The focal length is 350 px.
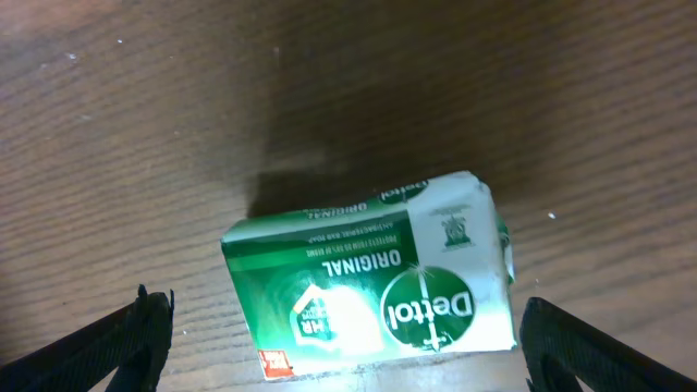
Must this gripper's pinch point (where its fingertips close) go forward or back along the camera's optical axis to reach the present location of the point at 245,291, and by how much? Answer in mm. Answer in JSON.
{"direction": "forward", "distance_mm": 18}

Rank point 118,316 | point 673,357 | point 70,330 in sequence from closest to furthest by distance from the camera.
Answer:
point 118,316
point 673,357
point 70,330

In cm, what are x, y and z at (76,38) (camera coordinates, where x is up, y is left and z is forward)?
(6.0, 10.3, 13.4)

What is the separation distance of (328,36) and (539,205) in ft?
0.32

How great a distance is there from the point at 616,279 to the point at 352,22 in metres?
0.13

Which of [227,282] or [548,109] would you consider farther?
[227,282]

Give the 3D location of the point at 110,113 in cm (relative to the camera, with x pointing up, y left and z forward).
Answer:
(3.2, 9.3, 13.9)

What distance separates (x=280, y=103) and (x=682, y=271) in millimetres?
157

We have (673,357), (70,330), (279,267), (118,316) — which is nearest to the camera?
(118,316)

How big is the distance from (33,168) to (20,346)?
0.09 metres

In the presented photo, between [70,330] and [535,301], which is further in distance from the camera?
[70,330]

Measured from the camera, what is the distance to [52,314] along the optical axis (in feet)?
0.53

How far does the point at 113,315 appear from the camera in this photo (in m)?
0.08

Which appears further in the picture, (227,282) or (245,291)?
(227,282)

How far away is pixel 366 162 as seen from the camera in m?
0.13

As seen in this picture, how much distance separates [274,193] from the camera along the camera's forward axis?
13.7 cm

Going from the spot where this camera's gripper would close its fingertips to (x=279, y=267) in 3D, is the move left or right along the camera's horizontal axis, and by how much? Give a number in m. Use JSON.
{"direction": "left", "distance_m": 0.020}

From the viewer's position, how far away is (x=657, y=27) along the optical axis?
11.2 centimetres

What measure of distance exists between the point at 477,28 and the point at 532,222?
0.07 m

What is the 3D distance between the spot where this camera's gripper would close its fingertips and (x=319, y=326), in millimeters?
18

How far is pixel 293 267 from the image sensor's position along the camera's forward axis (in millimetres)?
108

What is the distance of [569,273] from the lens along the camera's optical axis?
0.428ft

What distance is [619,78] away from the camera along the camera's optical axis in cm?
11.6

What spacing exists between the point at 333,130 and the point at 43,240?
13.9 centimetres

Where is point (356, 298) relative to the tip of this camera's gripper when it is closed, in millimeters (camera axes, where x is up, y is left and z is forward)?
(3, -4, 11)

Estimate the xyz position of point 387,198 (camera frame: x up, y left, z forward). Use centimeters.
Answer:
(-0.1, -1.3, 11.1)

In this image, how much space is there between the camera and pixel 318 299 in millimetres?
108
